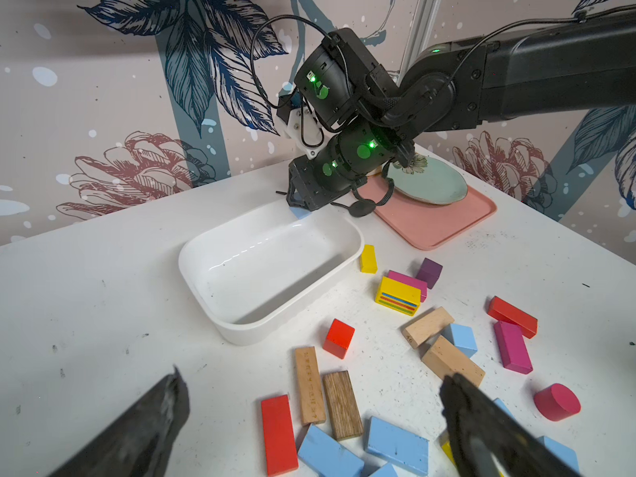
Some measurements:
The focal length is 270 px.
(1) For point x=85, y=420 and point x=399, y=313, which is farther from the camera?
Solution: point x=399, y=313
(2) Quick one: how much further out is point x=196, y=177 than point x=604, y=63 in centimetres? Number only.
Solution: 38.2
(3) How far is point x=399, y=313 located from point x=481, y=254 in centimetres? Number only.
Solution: 22.9
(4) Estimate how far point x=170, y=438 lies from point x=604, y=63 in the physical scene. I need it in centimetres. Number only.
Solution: 31.4
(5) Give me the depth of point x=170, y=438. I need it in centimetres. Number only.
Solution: 8.6
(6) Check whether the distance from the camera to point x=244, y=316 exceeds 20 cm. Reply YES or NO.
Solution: YES
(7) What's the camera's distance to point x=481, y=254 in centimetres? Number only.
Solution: 50.9
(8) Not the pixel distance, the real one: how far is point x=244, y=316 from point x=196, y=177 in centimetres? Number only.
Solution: 33.9
